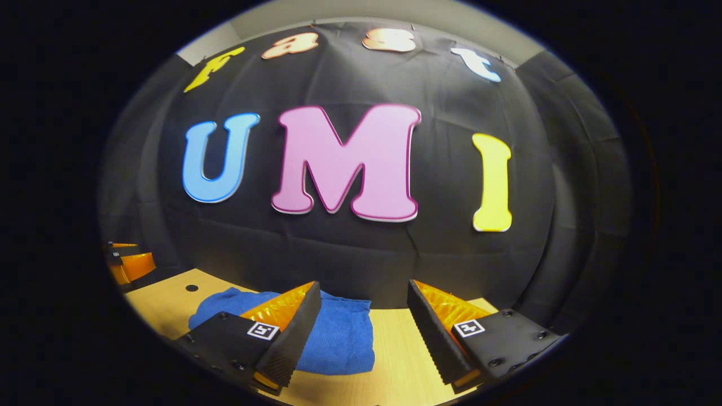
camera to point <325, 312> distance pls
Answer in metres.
0.399 metres
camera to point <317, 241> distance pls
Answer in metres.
0.417 metres
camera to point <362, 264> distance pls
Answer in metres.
0.421 metres
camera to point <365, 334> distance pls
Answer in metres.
0.322 metres
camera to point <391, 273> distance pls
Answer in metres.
0.422 metres
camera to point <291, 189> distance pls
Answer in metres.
0.407 metres
